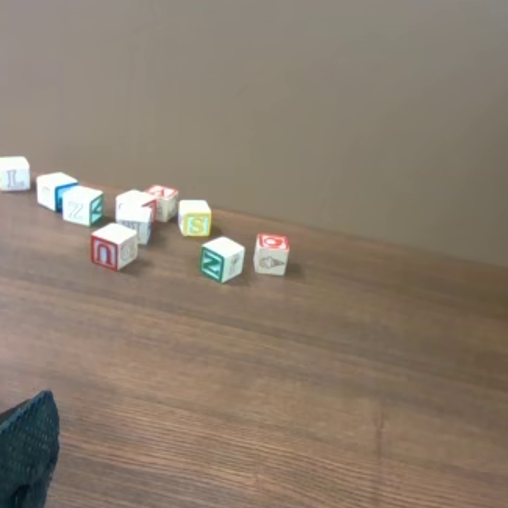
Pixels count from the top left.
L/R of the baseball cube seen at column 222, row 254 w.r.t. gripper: left
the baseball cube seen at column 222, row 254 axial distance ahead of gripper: 13.6 inches
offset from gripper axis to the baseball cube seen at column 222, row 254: left by 3.0 inches and down by 5.3 inches
